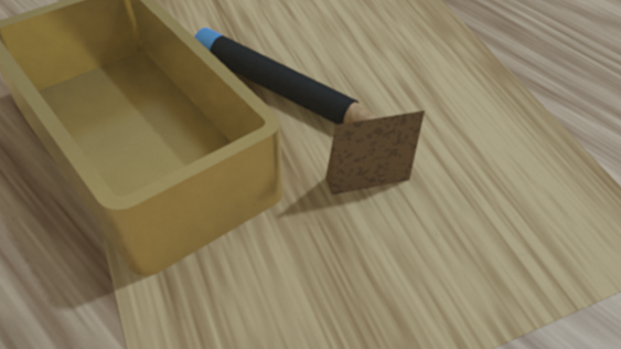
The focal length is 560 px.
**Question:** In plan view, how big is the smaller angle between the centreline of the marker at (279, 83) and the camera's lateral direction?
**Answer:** About 36 degrees

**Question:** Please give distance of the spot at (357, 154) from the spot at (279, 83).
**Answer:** About 8.2 cm

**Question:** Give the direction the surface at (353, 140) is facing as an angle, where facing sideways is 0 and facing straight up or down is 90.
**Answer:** About 0 degrees

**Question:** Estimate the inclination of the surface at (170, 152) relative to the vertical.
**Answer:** About 90 degrees

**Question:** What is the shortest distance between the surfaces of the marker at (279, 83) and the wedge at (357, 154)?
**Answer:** About 1.0 cm

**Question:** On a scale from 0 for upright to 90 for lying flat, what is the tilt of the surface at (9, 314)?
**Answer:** About 90 degrees

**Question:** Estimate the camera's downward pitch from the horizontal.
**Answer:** About 49 degrees

